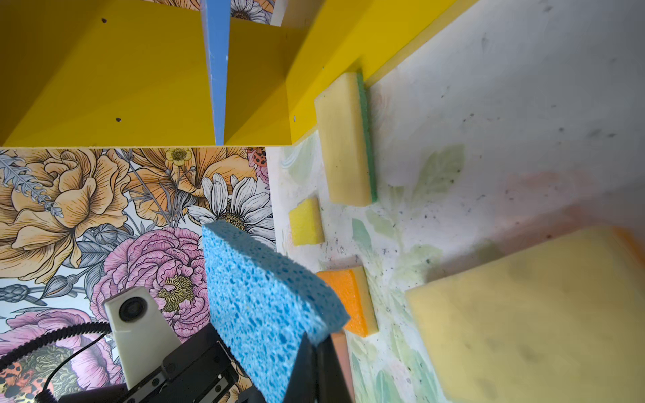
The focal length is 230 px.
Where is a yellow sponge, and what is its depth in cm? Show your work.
Pixel: (305, 221)
Edge pixels: (302, 202), (309, 244)
Size in the image = √((309 - 302)² + (244 - 202)²) = 43 px
Real size ≈ 6.8 cm
Distance = focal length × real size / size in the image = 230 × 6.8 / 43 = 36.4 cm
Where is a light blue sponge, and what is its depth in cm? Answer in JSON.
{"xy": [272, 303], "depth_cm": 10.0}
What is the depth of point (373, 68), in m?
0.20
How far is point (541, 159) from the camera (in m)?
0.11
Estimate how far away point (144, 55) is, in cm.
33.7
